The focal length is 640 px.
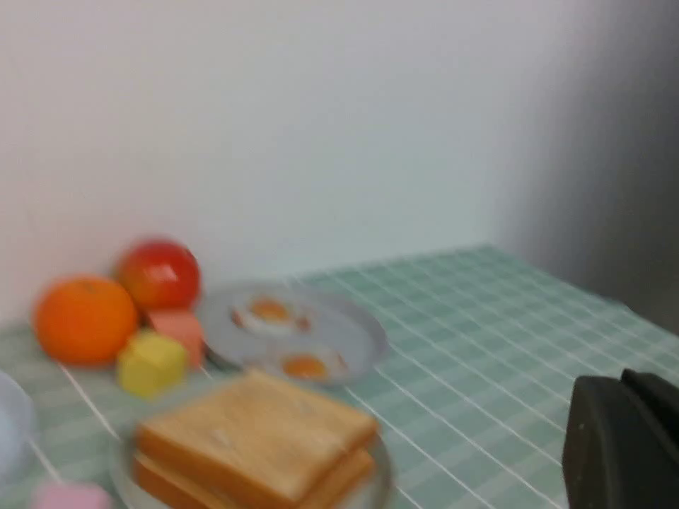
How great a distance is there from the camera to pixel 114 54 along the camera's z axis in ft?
1.759

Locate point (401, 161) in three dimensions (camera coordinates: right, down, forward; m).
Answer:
(0.080, -0.120, 0.817)

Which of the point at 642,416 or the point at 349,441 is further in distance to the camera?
the point at 349,441

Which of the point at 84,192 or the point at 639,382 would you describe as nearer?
the point at 639,382

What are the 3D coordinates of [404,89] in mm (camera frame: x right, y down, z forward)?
(78, -199, 768)

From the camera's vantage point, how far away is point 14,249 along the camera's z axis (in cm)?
54.7

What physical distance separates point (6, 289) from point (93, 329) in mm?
104

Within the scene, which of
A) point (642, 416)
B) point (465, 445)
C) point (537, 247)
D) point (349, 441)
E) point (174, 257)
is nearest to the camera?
point (642, 416)

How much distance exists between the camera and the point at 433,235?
0.927 meters

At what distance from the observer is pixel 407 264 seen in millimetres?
858

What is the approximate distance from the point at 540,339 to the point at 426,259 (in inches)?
8.81

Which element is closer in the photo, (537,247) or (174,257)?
(174,257)

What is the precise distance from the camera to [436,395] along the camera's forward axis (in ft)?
1.873

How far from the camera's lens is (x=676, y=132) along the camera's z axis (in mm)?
1355

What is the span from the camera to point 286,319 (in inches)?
24.91

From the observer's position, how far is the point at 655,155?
1330 mm

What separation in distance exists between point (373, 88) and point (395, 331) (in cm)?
28.2

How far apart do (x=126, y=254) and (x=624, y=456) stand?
53.8 cm

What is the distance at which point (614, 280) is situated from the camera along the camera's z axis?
1455 mm

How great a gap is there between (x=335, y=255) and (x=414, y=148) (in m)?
0.172

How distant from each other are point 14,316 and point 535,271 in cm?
67.9

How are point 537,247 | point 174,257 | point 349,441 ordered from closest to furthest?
point 349,441 → point 174,257 → point 537,247

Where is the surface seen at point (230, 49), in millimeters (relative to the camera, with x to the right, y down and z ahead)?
(-100, -190, 600)
